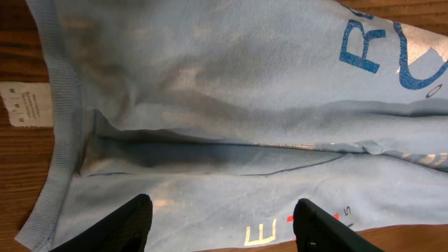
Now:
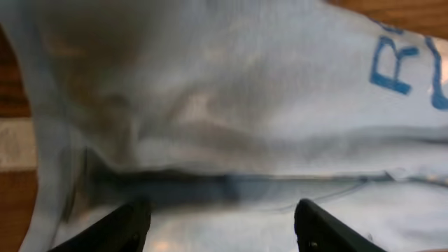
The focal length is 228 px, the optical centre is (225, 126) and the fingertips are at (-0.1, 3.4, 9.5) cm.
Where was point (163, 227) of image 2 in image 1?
[160, 186]
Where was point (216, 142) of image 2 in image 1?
[204, 110]
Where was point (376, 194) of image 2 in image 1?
[354, 167]
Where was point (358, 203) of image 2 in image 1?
[337, 173]
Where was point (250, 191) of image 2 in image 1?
[237, 156]
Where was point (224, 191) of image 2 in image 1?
[214, 155]
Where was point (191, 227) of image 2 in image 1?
[185, 187]
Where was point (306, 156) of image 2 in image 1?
[287, 127]
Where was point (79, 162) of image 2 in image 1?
[89, 121]
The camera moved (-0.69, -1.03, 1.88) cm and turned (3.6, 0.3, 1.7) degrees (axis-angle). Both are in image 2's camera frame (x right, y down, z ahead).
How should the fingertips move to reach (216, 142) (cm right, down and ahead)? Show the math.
Same point in image 1: (204, 110)
Lens distortion: small
Corrected for the turn = (204, 110) rotated by (-3.6, -0.3, -1.7) degrees = (203, 125)
Parallax in y = 125 - 142 = -17 px
Pixels from centre = 125 - 126 = -1 px
Depth = (focal length * move down - pixels from centre * move ahead) / parallax = (228 * (-1.03) - (-1) * 1.88) / (-17) = (-234.84 - (-1.88)) / (-17) = -232.96 / (-17) = 13.7 cm
Right of the camera = (x - centre x) * depth / focal length = (216 - 225) * 13.7 / 228 = -0.5 cm
Down from the camera = (y - centre y) * depth / focal length = (142 - 126) * 13.7 / 228 = 1.0 cm
From the fingertips = (right, down, depth) - fingertips = (-0.5, 1.0, 13.7) - (-0.1, 3.4, 9.5) = (-0.4, -2.4, 4.2) cm
Between the fingers? no
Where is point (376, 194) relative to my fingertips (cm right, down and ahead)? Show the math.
Same point in image 1: (354, 167)
Lens distortion: small
Corrected for the turn = (354, 167) rotated by (-3.6, -0.3, -1.7) degrees = (355, 178)
Parallax in x = 355 - 376 = -21 px
Pixels from centre = 355 - 225 = 130 px
Depth = (focal length * move right - pixels from centre * move ahead) / parallax = (228 * (-0.69) - 130 * 1.88) / (-21) = (-157.32 - 244.4) / (-21) = -401.72 / (-21) = 19.1 cm
Right of the camera: about 12.9 cm
Down from the camera: about 5.8 cm
From the fingertips = (right, down, depth) - fingertips = (12.9, 5.8, 19.1) - (-0.1, 3.4, 9.5) = (13.0, 2.4, 9.6) cm
Between the fingers? no
